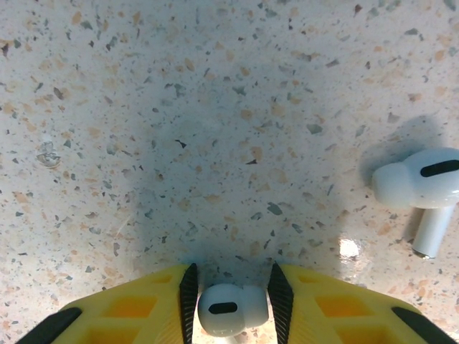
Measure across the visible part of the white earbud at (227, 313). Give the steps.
True size: about 2.2 cm
Opposite edges: (198, 313), (267, 313)
Size in pixels = 267 - 198 = 69 px
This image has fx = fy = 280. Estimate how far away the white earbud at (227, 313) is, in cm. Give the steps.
Distance from the camera = focal length * true size / size in pixels = 280 * 2.2 / 69 = 8.9 cm
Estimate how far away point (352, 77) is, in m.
0.075
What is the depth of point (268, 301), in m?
0.094
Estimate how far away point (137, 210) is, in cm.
9.0
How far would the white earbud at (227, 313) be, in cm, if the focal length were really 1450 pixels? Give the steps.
Distance from the camera = focal length * true size / size in pixels = 1450 * 2.2 / 69 = 46.2 cm
